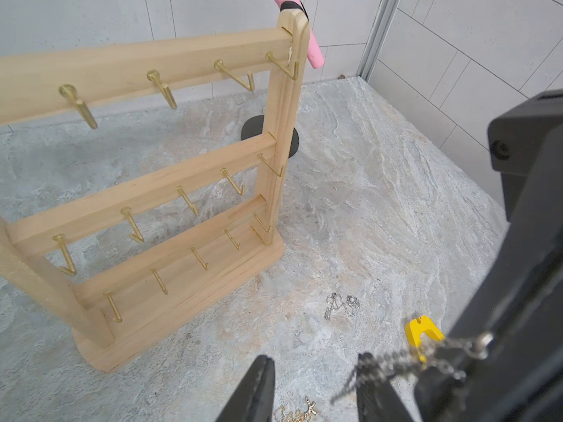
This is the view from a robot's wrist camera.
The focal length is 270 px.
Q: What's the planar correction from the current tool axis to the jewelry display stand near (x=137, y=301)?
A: left by 19.9 centimeters, down by 13.5 centimeters
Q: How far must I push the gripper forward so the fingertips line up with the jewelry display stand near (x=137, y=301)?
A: 16.3 centimeters
